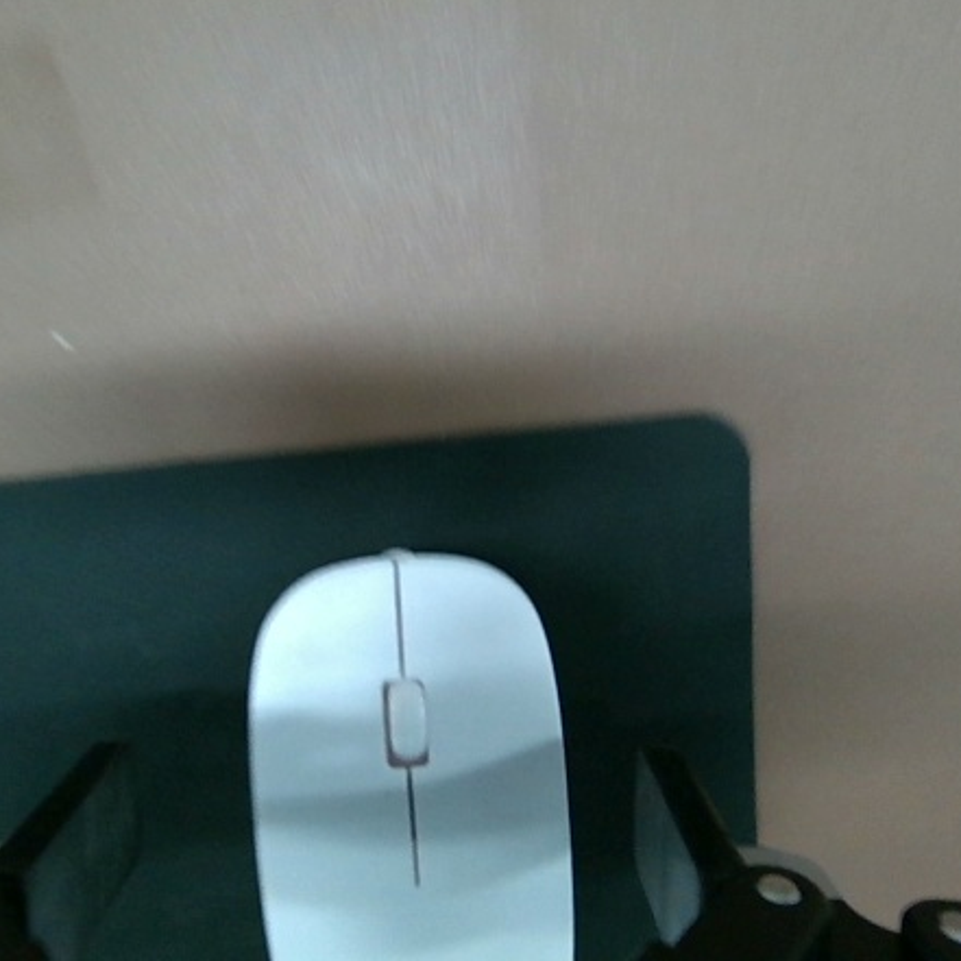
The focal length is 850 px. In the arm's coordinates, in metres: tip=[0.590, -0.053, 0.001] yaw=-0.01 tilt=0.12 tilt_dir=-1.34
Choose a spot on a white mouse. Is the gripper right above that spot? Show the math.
White mouse: at (404, 715)
Where the gripper would land: (389, 766)
Offset right in the image ≈ 0.003 m
Offset up in the image ≈ 0.013 m
Image right, in the arm's axes = (cos(yaw), sin(yaw)) = (cos(-0.01), sin(-0.01)) = (1.000, -0.010)
Image up, in the arm's axes = (-sin(yaw), cos(yaw)) = (0.010, 1.000)
Move = offset right × image right + offset up × image up = 0.003 × (1.000, -0.010) + 0.013 × (0.010, 1.000) = (0.003, 0.013) m
New position = tip + move = (0.590, -0.053) + (0.003, 0.013) = (0.593, -0.040) m
Length of the move = √(0.003² + 0.013²) = 0.013 m
Lined up (within 0.02 m)? 0.013 < 0.02, so yes
